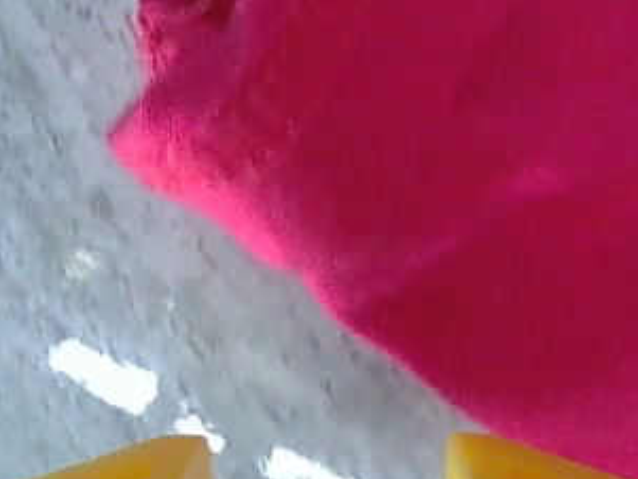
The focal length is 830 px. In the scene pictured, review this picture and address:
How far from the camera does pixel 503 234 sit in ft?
0.366

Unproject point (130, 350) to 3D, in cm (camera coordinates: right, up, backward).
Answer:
(-2.8, -1.6, -12.4)

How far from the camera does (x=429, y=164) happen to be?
4.20 inches

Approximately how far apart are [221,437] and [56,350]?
1.09 inches

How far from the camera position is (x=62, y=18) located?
112mm

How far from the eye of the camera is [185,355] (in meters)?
0.123

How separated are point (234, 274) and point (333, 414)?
0.083 ft

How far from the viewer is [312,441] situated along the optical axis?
0.410ft

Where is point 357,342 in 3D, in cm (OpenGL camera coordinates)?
(0.5, -1.4, -12.1)

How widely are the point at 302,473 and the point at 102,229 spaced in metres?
0.046

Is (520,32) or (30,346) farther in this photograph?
(30,346)

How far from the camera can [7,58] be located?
0.114m

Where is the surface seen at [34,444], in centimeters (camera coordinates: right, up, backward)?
(-4.3, -3.1, -12.9)

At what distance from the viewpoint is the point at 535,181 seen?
109 millimetres

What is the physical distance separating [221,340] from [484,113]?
0.162ft

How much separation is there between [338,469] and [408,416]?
1.3 centimetres

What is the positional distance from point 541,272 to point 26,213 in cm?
7.3

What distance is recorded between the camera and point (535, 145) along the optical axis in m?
0.107

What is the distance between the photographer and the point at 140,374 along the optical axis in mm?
125
